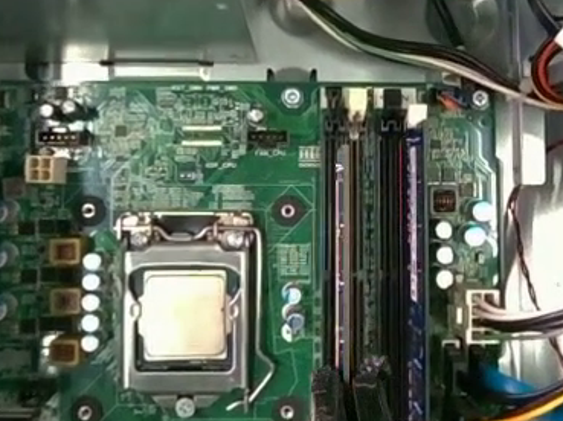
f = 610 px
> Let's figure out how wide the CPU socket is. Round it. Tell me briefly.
Probably around 2 inches.
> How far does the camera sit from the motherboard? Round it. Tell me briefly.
It's roughly 9 inches from the lens.
